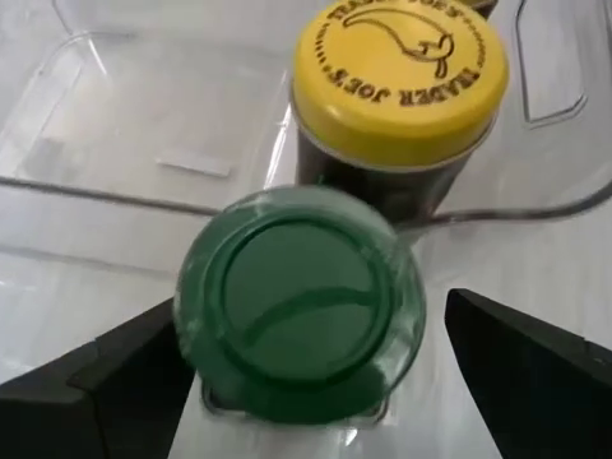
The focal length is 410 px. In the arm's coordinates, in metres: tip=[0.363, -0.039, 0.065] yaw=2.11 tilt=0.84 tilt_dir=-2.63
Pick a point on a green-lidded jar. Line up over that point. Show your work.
Green-lidded jar: pixel (298, 304)
Going straight down, the gripper lands at: (327, 305)
Offset right in the picture ≈ -0.009 m
Offset up in the picture ≈ -0.011 m
Picture right, in the arm's axes = (cos(yaw), sin(yaw)) = (cos(2.11), sin(2.11)) = (-0.513, 0.858)
Picture up, in the arm's axes = (-sin(yaw), cos(yaw)) = (-0.858, -0.513)
Move = offset right · picture right + offset up · picture up = -0.009 · (-0.513, 0.858) + (-0.011) · (-0.858, -0.513) = (0.014, -0.002) m
New position = tip + move = (0.363, -0.039) + (0.014, -0.002) = (0.377, -0.041) m
Length of the move = √(0.014² + (-0.002)²) = 0.014 m
Lined up before the move (within 0.02 m)? 0.014 < 0.02, so yes
